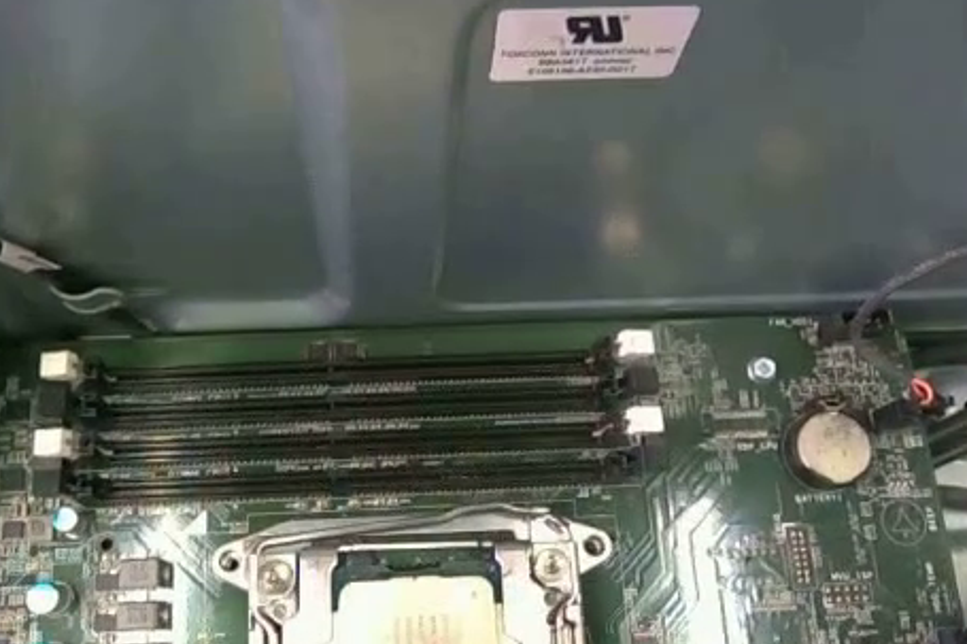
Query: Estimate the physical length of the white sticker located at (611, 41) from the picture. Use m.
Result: 0.030 m
